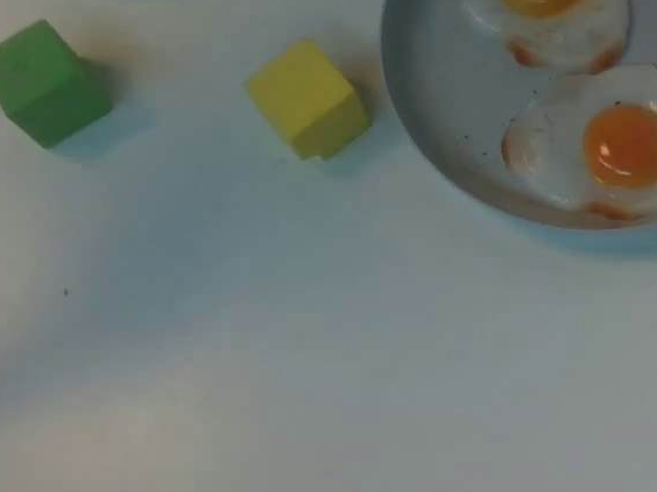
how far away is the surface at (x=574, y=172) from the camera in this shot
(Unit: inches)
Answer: Roughly 17 in
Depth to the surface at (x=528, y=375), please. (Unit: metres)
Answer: Roughly 0.41 m
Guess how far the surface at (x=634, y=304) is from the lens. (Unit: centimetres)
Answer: Roughly 41 cm
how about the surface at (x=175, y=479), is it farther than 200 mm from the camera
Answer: Yep
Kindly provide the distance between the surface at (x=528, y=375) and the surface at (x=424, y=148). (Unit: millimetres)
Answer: Roughly 104 mm
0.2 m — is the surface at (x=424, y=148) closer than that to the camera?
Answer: Nope
